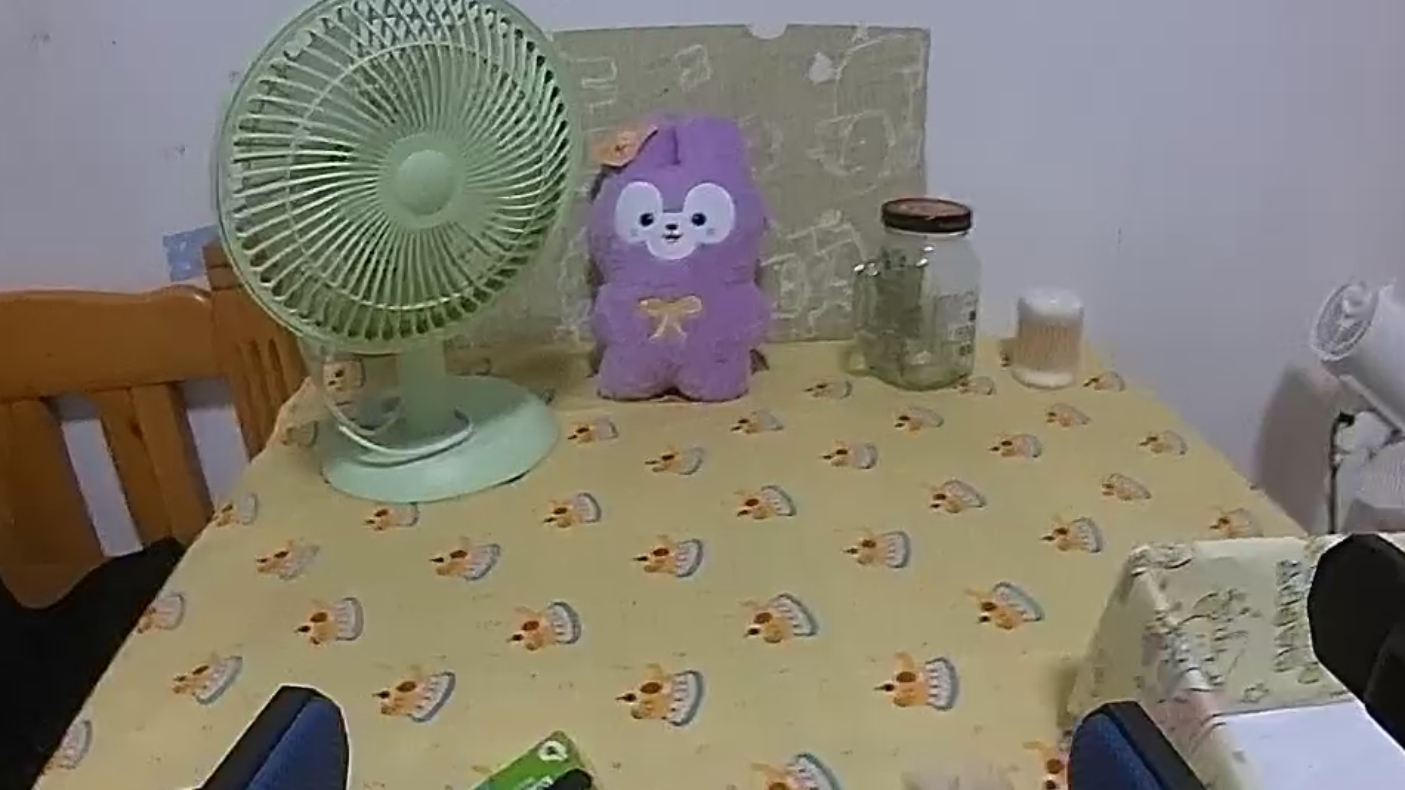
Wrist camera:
If I poke the pale green desk fan seen at (398, 213) on its left side, will it slide toward the centre of the photo? -> yes
Sweeping a sheet leftward across the whole view, which ends up covered first: the pale green desk fan seen at (398, 213) or the purple plush rabbit seen at (679, 265)? -> the purple plush rabbit
